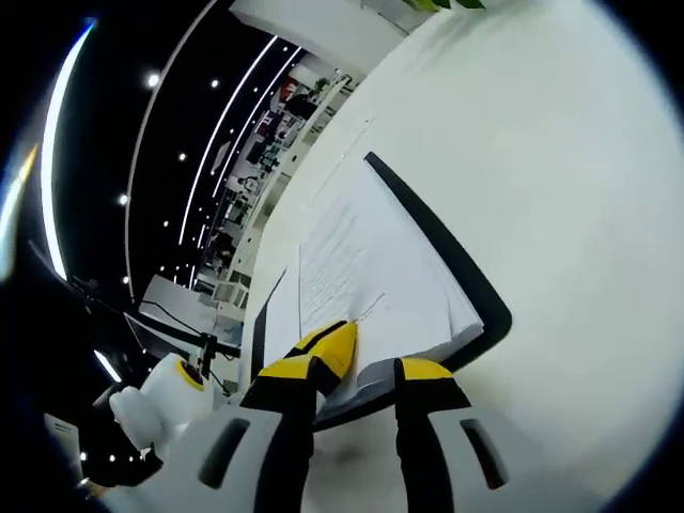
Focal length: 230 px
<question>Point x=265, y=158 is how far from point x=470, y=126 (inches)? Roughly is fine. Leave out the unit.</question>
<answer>226</answer>
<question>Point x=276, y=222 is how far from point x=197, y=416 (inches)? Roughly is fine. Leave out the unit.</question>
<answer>32</answer>
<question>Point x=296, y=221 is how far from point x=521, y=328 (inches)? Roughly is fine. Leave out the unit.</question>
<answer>21</answer>
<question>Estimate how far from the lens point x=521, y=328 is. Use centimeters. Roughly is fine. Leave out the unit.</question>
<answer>9</answer>
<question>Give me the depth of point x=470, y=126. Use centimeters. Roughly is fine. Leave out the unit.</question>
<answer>16</answer>
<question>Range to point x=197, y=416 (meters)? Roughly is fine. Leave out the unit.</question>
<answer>0.08</answer>
